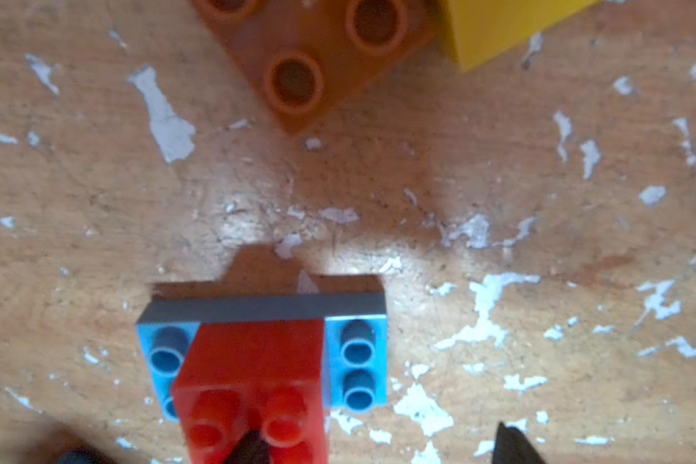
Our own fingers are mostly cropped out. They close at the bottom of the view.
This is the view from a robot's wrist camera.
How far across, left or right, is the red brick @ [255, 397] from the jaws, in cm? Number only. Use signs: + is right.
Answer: -2.6
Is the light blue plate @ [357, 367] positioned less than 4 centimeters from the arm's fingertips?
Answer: yes
